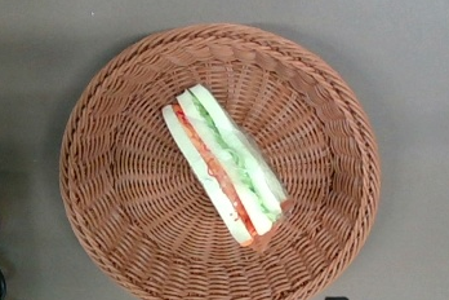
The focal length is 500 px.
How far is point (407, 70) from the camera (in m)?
0.473
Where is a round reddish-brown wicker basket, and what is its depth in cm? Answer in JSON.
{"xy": [143, 219], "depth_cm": 51.2}
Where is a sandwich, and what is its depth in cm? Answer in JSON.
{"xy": [241, 184], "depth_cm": 39.6}
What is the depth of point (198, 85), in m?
0.447
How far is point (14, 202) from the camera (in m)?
0.527
